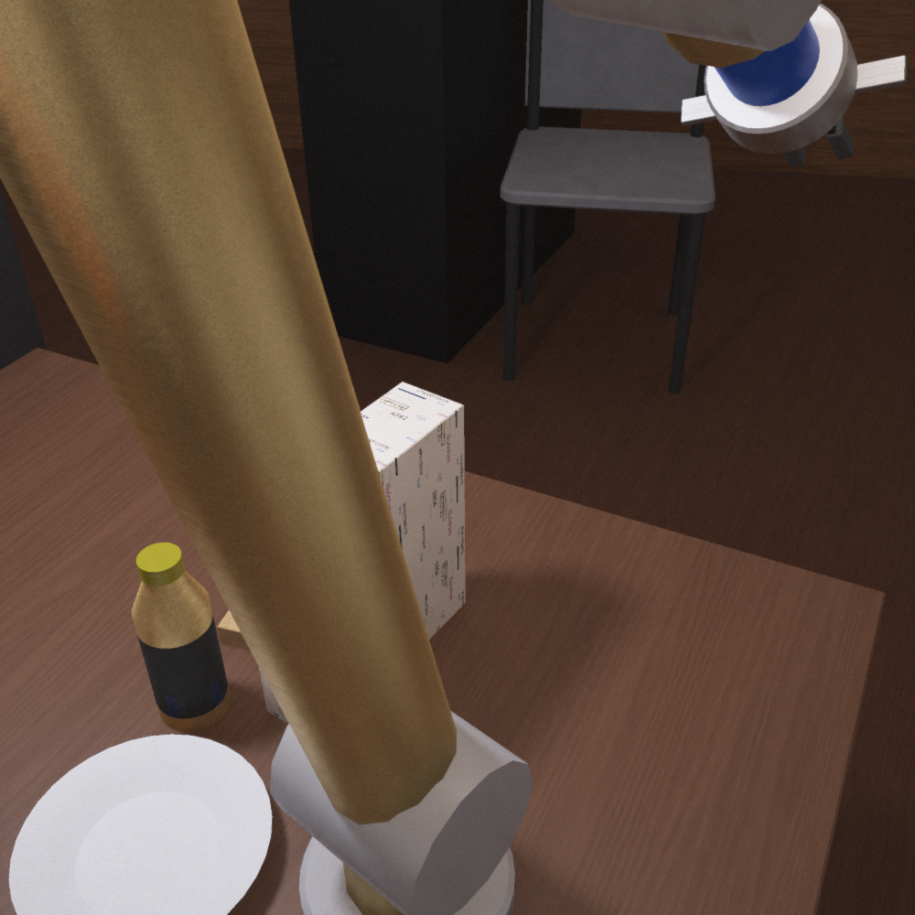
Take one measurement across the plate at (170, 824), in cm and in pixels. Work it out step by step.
Real span ≈ 16.4 cm
Edge pixels: (24, 824), (271, 824)
Apparent span = 271 - 24 = 247 px
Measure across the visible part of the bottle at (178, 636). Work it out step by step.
Real span ≈ 5.2 cm
Edge pixels: (140, 646), (215, 627)
Apparent span = √((215 - 140)² + (646 - 627)²) = 77 px
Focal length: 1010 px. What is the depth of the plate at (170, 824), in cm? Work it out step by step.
Depth = focal length · real span / apparent span = 1010 · 16.4 / 247 = 67.1 cm
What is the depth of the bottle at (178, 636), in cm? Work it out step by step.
Depth = focal length · real span / apparent span = 1010 · 5.2 / 77 = 68.2 cm
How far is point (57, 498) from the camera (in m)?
0.983
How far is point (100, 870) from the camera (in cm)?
66.0
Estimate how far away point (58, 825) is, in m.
0.678
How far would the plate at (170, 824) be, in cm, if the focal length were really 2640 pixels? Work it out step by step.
Depth = focal length · real span / apparent span = 2640 · 16.4 / 247 = 175.3 cm
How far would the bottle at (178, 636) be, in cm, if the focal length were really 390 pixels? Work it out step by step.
Depth = focal length · real span / apparent span = 390 · 5.2 / 77 = 26.3 cm
